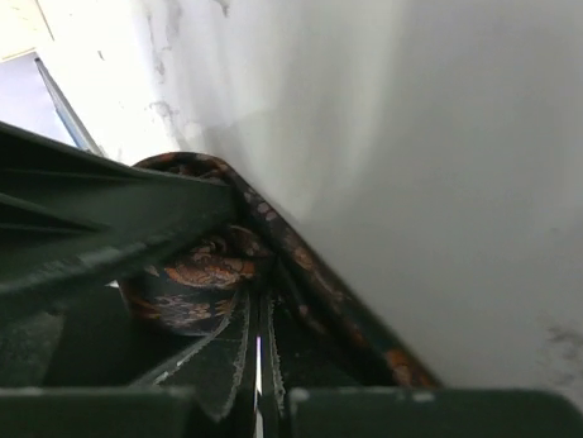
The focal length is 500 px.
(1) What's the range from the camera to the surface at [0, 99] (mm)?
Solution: 660 mm
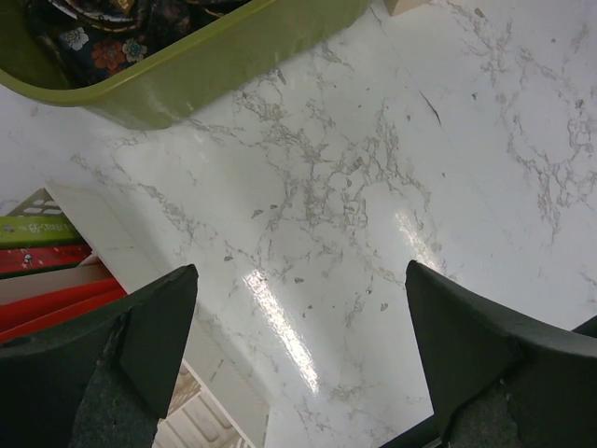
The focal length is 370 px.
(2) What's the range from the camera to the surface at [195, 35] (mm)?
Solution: 262 mm
